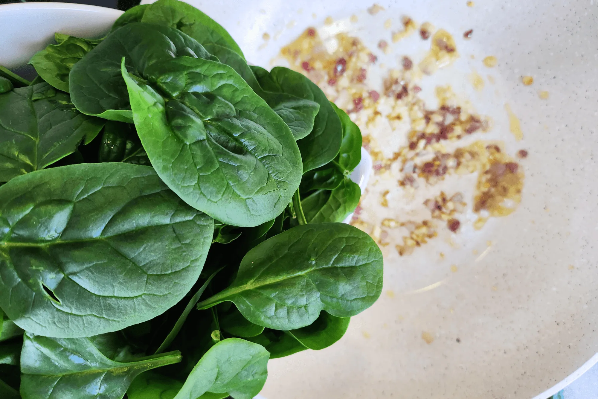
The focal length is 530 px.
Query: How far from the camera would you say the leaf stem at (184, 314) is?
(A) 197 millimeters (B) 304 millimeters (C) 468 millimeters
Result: (A)
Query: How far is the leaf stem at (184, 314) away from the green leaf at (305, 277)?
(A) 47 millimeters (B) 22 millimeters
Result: (A)
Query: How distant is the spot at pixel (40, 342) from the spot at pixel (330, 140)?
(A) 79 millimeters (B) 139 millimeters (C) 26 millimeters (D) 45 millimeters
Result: (B)
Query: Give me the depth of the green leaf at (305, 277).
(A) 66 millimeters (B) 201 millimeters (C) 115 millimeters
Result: (B)
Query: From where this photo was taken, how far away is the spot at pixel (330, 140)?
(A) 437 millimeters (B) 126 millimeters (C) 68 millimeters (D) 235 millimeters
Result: (D)
